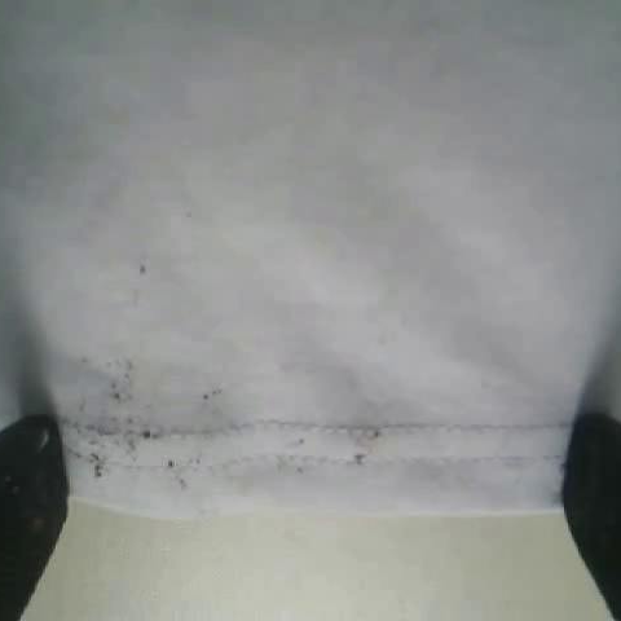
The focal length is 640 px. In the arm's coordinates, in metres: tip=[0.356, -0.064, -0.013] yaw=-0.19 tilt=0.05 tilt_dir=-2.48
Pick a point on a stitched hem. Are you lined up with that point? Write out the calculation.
Stitched hem: pixel (327, 448)
Going straight down, the gripper lands at: (321, 463)
Offset right in the picture: about 0.001 m
Offset up in the picture: about 0.003 m
Picture right, in the arm's axes = (cos(yaw), sin(yaw)) = (cos(-0.19), sin(-0.19)) = (0.982, -0.189)
Picture up, in the arm's axes = (-sin(yaw), cos(yaw)) = (0.189, 0.982)
Move = offset right * picture right + offset up * picture up = 0.001 * (0.982, -0.189) + 0.003 * (0.189, 0.982) = (0.002, 0.003) m
Goal = tip + move = (0.356, -0.064) + (0.002, 0.003) = (0.358, -0.061) m
Length of the move = sqrt(0.002^2 + 0.003^2) = 0.004 m
Lined up (within 0.02 m)? 0.004 < 0.02, so yes
